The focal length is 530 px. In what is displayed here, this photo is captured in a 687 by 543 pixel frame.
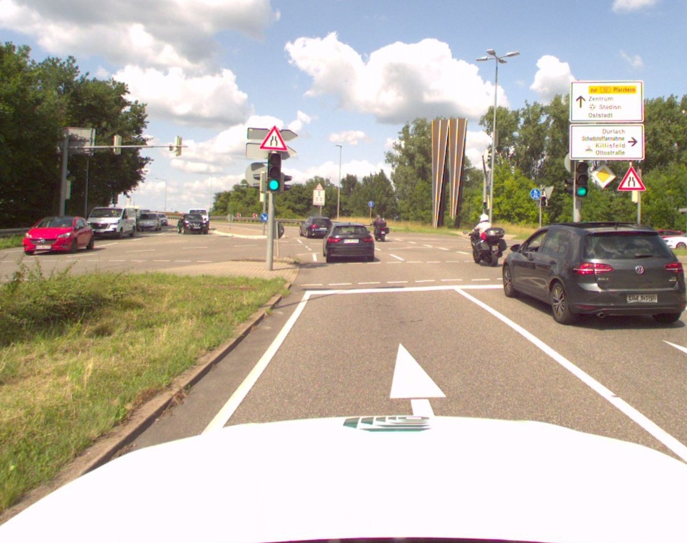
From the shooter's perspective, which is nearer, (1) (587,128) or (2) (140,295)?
(2) (140,295)

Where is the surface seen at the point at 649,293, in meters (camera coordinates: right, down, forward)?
(3.94, 0.28, 6.59)

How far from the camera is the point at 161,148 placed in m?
32.7

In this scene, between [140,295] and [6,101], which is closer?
[140,295]

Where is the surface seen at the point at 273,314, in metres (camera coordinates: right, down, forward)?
(-1.13, 0.67, 9.05)

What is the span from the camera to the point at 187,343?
20.6 ft

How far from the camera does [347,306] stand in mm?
9631

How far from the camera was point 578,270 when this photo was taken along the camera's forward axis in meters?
7.07

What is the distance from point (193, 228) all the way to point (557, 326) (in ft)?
114

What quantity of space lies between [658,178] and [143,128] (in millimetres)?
70174

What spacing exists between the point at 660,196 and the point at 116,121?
70.1 m

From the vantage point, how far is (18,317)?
5.88 metres

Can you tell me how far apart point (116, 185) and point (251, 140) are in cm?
4337

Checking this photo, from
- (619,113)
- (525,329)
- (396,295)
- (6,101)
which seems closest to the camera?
(525,329)

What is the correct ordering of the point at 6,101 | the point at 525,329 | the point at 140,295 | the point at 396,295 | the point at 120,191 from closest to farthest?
the point at 525,329 → the point at 140,295 → the point at 396,295 → the point at 6,101 → the point at 120,191

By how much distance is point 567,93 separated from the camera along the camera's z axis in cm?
1568

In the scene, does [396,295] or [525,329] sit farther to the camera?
[396,295]

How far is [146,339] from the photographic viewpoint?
6416 mm

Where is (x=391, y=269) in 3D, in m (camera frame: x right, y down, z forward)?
(1.51, -0.09, 16.15)

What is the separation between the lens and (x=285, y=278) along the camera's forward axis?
12929mm

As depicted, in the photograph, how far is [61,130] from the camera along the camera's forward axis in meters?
31.6

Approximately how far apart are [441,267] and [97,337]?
11.6 meters

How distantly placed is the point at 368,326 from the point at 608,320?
10.9ft
